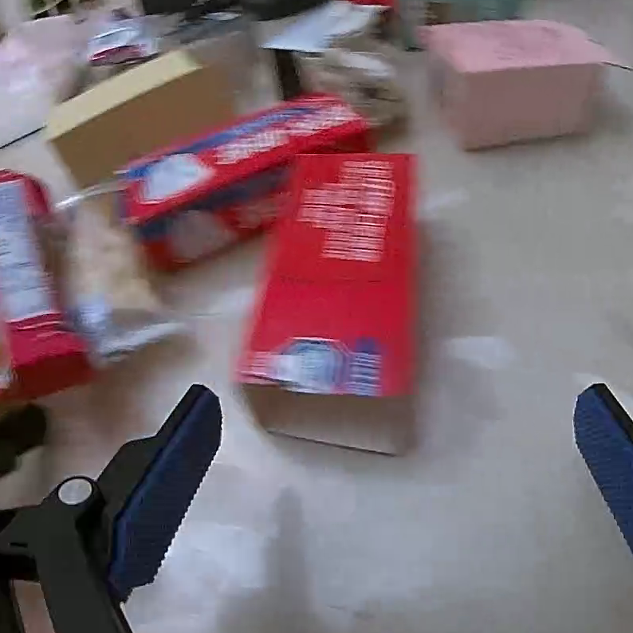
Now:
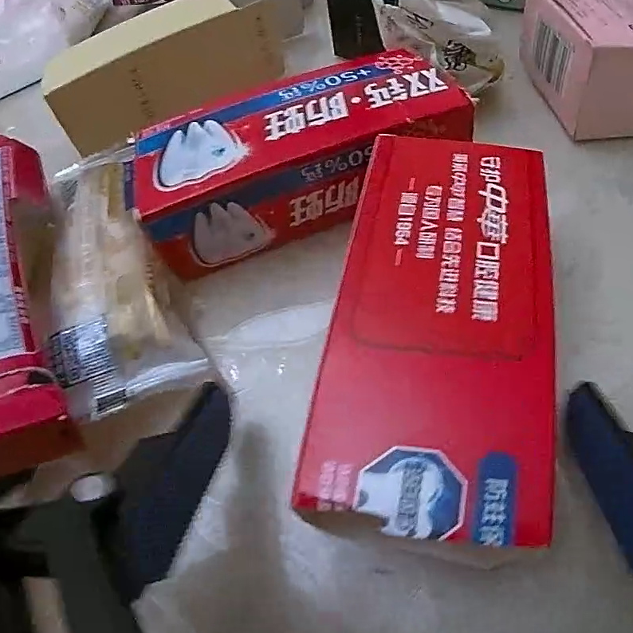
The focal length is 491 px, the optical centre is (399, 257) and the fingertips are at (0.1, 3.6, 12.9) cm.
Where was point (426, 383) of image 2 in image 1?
[322, 300]
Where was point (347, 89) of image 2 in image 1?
[281, 124]
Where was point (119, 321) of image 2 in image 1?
[118, 299]
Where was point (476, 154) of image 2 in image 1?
[369, 160]
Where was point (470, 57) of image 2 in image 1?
[381, 92]
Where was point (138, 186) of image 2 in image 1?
[130, 202]
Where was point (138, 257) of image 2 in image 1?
[130, 255]
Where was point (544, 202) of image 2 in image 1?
[415, 187]
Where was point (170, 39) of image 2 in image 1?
[150, 92]
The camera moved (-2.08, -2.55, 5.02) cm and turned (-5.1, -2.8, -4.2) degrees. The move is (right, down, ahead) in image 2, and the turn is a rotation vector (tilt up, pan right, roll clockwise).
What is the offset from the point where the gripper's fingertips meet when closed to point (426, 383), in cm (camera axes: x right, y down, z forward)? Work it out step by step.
Match in image 1: (322, 300)
Lens distortion: small
With the camera's turn undone = (322, 300) rotated by (5.1, 2.8, 4.2) degrees = (345, 251)
Shift in y = 251 − 383 = -132 px
Pixels from centre = 251 − 257 = -6 px
Depth = (focal length × move down − pixels from centre × move ahead) ÷ shift = (491 × (-2.55) − (-6) × 5.02) ÷ (-132) = (-1252.05 − (-30.12)) ÷ (-132) = -1221.93 ÷ (-132) = 9.3 cm
Right of the camera = (x − centre x) × depth ÷ focal length = (426 − 399) × 9.3 ÷ 491 = 0.5 cm
Down from the camera = (y − centre y) × depth ÷ focal length = (383 − 257) × 9.3 ÷ 491 = 2.4 cm
From the fingertips = (right, down, depth) − fingertips = (0.5, 2.4, 9.3) − (0.1, 3.6, 12.9) = (0.4, -1.2, -3.6) cm
Would the fingertips close on that exact spot? no
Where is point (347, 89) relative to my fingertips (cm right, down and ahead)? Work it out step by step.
Match in image 1: (281, 124)
Lens distortion: too large to triangulate
Depth ≈ 15.4 cm
Right of the camera ≈ -1.7 cm
Down from the camera ≈ -5.5 cm
From the fingertips = (right, down, depth) − fingertips = (-1.7, -5.5, 15.4) − (0.1, 3.6, 12.9) = (-1.8, -9.1, 2.5) cm
Would the fingertips close on that exact spot? no
